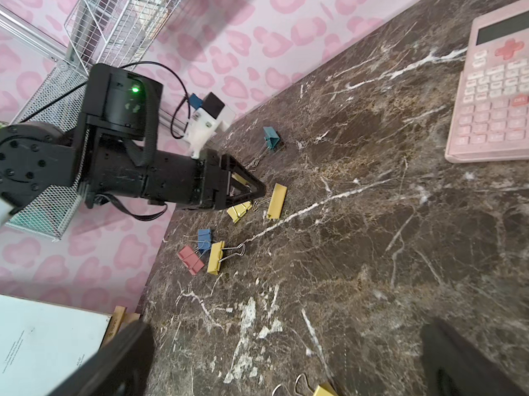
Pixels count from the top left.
The yellow clip @ (278, 197) — how far ahead of the fingertips along the approach axis? Answer in millimetres. Roughly is fine.
333 mm
The pink calculator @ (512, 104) — how far ahead of the fingertips along the approach axis? Answer in millimetres. Roughly is fine.
179 mm
In the gripper's own frame, where vertically is the pink calculator compared with the gripper's line of pointing? Answer in millimetres. Roughly is fine.
33 mm up
Left/right offset of the pink calculator with respect to the end effector? Answer in millimetres. Roughly is fine.
194 mm to the right
how much left or right till im lined up with the yellow clip @ (278, 197)
Answer in millimetres. Roughly is fine.
9 mm to the left
